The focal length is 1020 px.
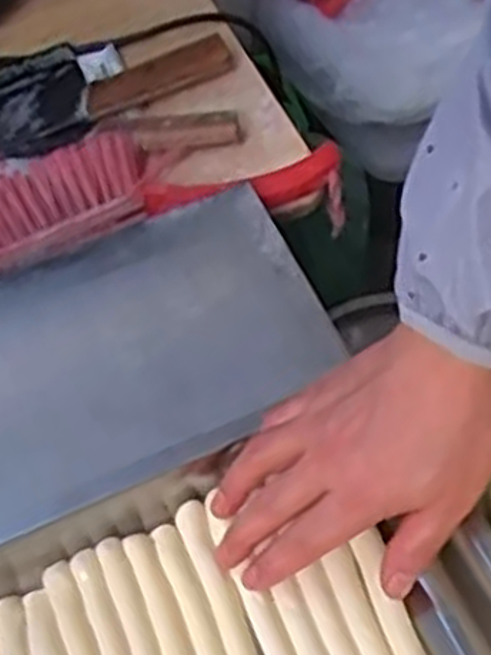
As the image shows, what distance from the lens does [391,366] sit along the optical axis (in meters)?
0.507

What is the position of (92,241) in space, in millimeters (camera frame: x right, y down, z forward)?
(-112, -61, 746)

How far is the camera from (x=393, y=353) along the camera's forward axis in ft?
1.678

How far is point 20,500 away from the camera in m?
0.596

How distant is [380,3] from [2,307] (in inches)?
30.41

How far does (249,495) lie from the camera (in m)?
0.536

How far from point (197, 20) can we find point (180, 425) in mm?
387

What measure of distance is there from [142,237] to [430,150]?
0.886 feet

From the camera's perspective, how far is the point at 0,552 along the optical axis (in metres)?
0.550

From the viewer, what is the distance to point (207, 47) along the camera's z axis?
2.708 feet

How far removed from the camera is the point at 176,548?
0.556 metres

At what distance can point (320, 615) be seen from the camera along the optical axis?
1.718 feet

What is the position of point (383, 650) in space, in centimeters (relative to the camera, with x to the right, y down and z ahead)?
(7.2, 16.8, 52.2)

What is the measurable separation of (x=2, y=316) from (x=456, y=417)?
0.329 m

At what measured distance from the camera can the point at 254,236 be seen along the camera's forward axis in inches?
27.60

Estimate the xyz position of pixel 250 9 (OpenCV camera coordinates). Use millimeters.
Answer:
(5, -377, 1259)
